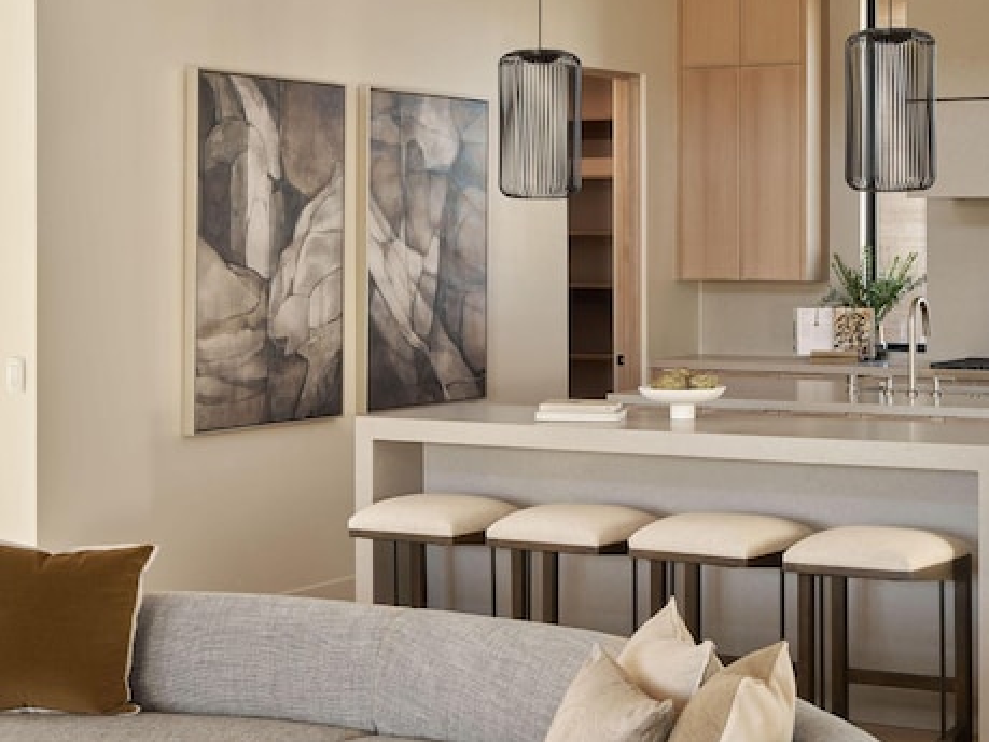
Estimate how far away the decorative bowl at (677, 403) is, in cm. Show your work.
Endpoints: (638, 391), (725, 391)
Physical size ~ 28.0 cm
Size in the image = 725 - 638 = 87 px
Focal length ~ 1930 px
Distance from the camera = focal length * physical size / size in the image = 1930 * 28.0 / 87 = 621.1 cm
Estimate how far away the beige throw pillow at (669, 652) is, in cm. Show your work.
Endpoints: (676, 601), (616, 663)
Physical size ~ 14.9 cm
Size in the image = sqrt((676 - 616)**2 + (663 - 601)**2) = 86 px
Distance from the camera = focal length * physical size / size in the image = 1930 * 14.9 / 86 = 334.4 cm
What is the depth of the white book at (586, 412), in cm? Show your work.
Endpoints: (535, 411), (627, 412)
Physical size ~ 29.6 cm
Size in the image = sqrt((627 - 535)**2 + (412 - 411)**2) = 92 px
Distance from the camera = focal length * physical size / size in the image = 1930 * 29.6 / 92 = 621.0 cm
